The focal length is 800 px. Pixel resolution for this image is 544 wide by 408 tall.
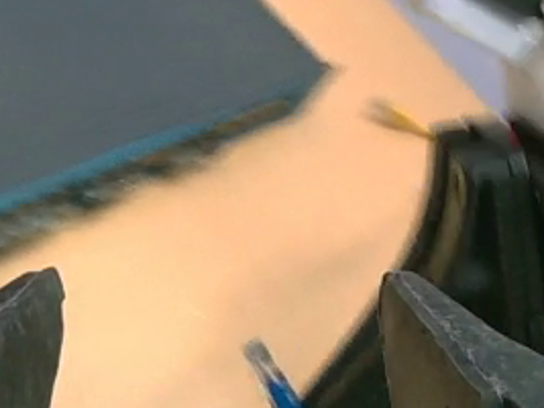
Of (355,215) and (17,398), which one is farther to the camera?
(355,215)

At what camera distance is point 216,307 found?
1.385 feet

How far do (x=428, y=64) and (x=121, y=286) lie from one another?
0.460 meters

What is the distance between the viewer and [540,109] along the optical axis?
0.746 feet

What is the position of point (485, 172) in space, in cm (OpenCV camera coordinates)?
(5.9, -0.9, 22.0)

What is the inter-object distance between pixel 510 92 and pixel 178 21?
11.40 inches

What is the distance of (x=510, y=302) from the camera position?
227mm

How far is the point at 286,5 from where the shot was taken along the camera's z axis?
0.676 metres

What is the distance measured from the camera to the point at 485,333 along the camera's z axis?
0.109 metres

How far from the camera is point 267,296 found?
1.466 feet

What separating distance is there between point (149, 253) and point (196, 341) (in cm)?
5.3

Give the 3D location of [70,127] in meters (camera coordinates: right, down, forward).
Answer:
(-0.097, -0.037, 0.383)

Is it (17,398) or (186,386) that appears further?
(186,386)

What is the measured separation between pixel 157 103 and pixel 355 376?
22.6 cm

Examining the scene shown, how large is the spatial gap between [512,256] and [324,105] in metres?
0.395

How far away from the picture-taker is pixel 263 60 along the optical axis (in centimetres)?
51.4

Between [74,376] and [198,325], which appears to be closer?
[74,376]

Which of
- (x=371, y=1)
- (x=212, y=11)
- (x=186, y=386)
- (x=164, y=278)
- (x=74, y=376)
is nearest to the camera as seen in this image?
(x=74, y=376)

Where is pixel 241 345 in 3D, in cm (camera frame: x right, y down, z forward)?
(-1.6, 7.3, 41.5)

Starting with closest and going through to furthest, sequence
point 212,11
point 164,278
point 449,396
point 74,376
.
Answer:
point 449,396 < point 74,376 < point 164,278 < point 212,11

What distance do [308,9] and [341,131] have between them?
0.150 meters

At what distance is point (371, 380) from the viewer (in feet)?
0.825

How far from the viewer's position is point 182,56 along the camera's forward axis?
18.46 inches
